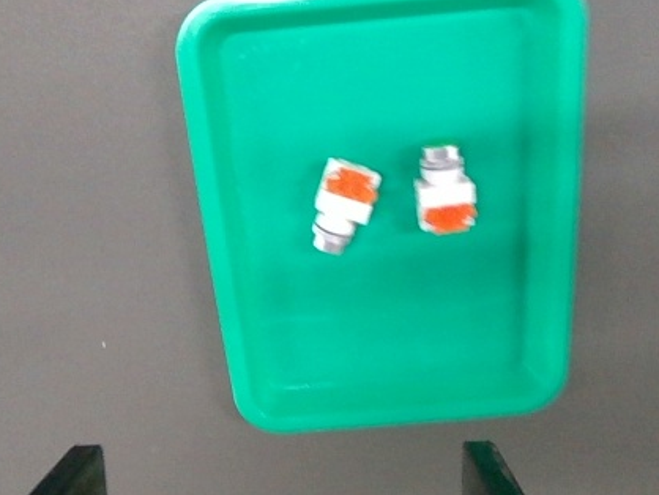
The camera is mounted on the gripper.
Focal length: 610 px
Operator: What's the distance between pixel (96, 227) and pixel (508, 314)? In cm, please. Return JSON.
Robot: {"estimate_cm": 33.0}
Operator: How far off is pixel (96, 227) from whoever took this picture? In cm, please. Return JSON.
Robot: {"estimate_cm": 46.4}
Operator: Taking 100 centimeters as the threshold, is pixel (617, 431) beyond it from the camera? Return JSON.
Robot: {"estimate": false}
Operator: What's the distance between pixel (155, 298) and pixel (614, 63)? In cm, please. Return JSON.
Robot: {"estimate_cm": 38.2}
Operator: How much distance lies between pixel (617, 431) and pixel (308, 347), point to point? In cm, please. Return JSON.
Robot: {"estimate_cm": 28.4}
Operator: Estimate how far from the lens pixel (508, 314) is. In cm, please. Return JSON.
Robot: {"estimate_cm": 49.1}
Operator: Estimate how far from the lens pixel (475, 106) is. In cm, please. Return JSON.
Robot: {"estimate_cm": 43.5}
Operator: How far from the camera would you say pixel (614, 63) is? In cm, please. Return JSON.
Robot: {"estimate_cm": 42.6}
